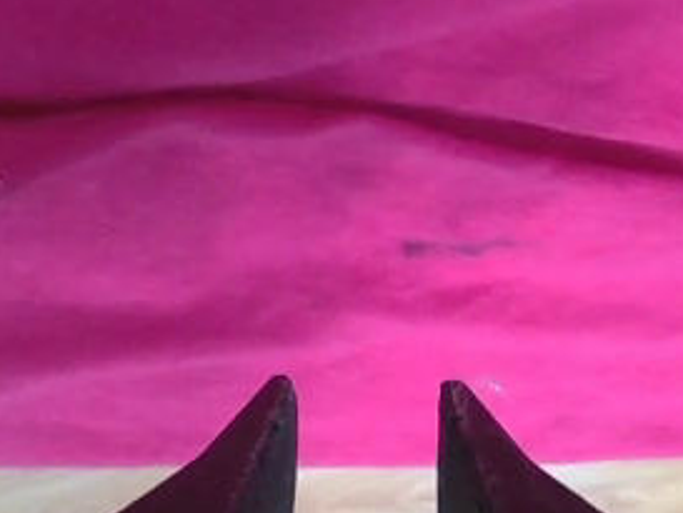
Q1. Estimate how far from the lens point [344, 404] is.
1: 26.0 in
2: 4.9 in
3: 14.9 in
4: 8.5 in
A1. 4: 8.5 in

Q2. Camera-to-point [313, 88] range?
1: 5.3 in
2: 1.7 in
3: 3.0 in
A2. 1: 5.3 in

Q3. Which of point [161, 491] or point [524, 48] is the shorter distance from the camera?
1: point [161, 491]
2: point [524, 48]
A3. 1: point [161, 491]

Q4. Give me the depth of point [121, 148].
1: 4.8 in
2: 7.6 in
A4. 1: 4.8 in

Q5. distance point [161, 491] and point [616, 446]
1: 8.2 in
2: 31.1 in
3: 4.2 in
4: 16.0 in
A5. 1: 8.2 in

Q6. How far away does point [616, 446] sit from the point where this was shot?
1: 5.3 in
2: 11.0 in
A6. 2: 11.0 in

